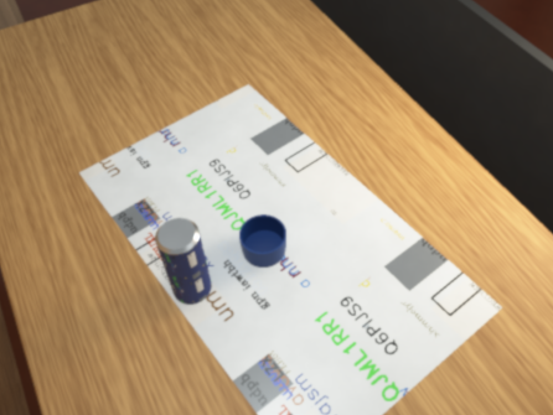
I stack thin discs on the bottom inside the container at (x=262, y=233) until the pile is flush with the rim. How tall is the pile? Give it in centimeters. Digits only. 3.4
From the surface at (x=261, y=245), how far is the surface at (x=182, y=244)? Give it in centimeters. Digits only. 17.3
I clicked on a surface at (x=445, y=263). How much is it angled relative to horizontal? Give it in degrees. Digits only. 2
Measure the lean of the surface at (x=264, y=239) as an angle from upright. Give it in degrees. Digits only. 90
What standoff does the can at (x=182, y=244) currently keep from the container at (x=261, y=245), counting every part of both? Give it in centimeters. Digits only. 5.6
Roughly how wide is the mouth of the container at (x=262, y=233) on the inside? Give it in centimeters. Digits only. 6.1
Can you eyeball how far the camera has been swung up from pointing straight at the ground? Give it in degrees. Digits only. 37
